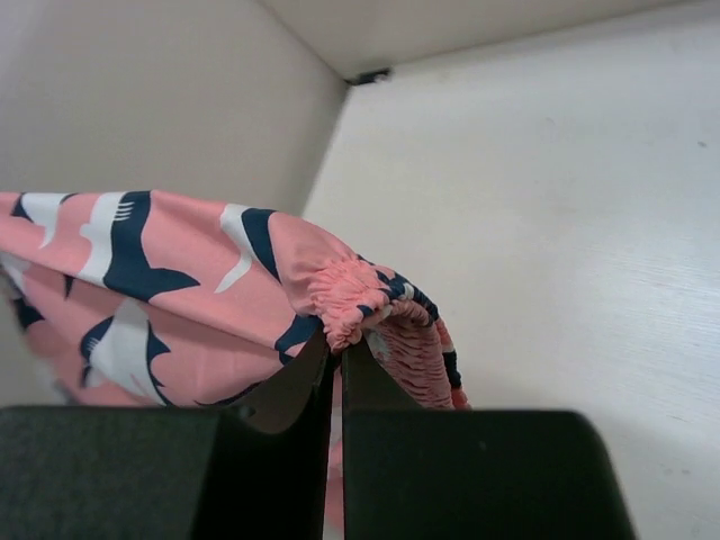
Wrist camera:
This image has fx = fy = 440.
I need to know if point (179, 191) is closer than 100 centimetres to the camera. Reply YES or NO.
YES.
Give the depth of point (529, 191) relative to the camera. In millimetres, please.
~630 millimetres.
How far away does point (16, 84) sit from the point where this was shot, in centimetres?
~65.4 centimetres.
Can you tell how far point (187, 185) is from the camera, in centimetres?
~86.9 centimetres.
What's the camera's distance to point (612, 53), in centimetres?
~60.8 centimetres.
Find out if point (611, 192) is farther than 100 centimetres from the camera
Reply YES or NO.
NO.
